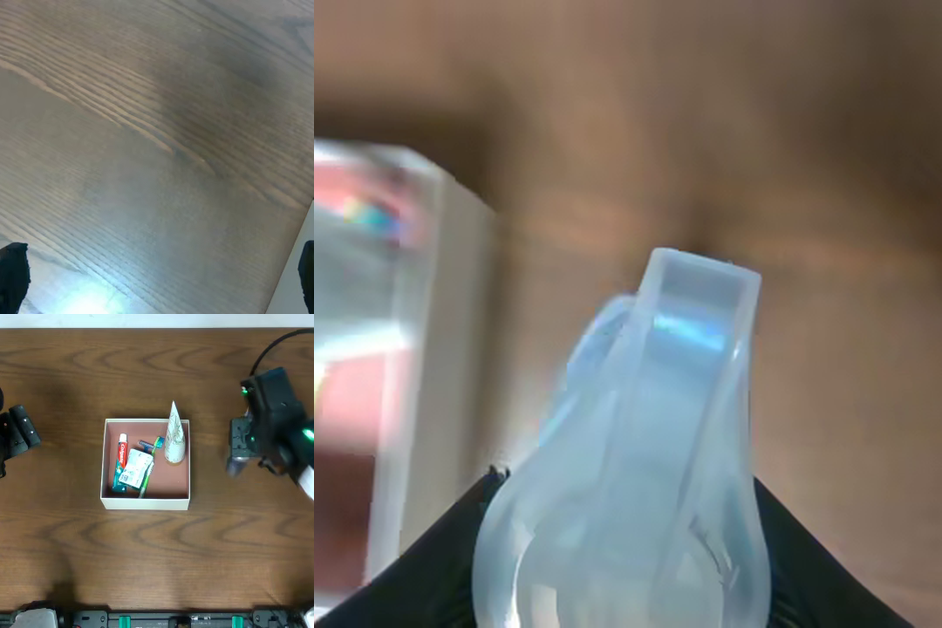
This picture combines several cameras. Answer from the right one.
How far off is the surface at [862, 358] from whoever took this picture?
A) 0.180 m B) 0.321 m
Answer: B)
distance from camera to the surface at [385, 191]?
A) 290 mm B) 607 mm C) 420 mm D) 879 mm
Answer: A)
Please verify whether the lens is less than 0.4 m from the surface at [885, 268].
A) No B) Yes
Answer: B)
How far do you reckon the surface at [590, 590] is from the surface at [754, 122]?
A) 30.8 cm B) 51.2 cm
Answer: A)
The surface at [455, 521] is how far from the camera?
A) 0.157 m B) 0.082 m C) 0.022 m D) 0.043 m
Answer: B)
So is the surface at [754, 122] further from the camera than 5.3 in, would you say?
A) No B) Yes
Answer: B)
